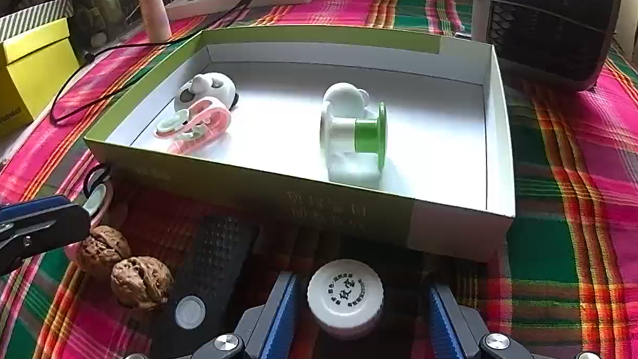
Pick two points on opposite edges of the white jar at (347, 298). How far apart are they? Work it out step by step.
Real size: about 2.6 cm
Edges: (307, 298), (383, 298)
Size in pixels = 383 - 307 = 76 px
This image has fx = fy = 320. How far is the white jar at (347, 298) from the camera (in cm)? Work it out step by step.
Depth = focal length * real size / size in pixels = 320 * 2.6 / 76 = 10.9 cm
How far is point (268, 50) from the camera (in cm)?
23.7
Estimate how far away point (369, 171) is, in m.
0.166
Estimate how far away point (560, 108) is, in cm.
20.4
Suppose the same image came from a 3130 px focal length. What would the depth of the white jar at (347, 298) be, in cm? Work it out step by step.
Depth = focal length * real size / size in pixels = 3130 * 2.6 / 76 = 107.1 cm
